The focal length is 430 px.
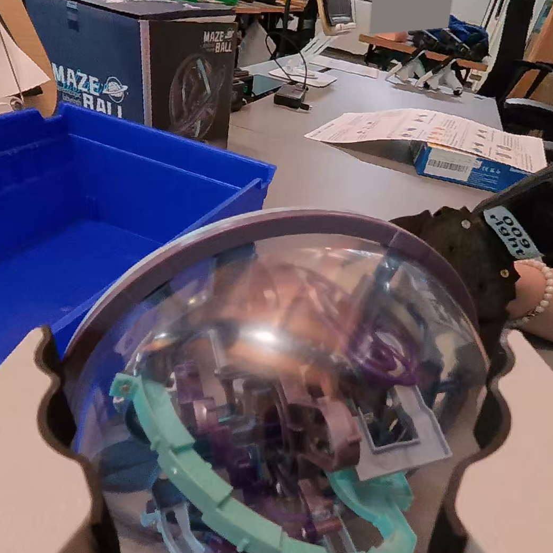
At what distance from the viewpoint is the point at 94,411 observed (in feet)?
0.398

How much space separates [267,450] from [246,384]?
0.76 inches

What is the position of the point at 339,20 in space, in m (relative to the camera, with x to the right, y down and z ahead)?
(0.165, -0.639, 1.273)

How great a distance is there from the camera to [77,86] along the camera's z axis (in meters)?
0.547

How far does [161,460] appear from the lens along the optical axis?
105 mm

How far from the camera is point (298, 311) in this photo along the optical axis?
12.1 centimetres

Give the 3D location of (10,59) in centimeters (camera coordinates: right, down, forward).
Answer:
(-22.1, -17.2, 39.8)

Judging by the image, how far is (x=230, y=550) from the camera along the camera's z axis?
11.0cm

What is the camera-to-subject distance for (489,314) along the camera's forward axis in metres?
0.268

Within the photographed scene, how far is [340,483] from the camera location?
11.2 centimetres

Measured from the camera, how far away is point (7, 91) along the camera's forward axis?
383mm

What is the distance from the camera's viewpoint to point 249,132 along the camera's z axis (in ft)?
2.758

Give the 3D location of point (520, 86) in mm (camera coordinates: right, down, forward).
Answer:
(1780, -1312, 3444)

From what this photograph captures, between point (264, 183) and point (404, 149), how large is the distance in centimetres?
65.3
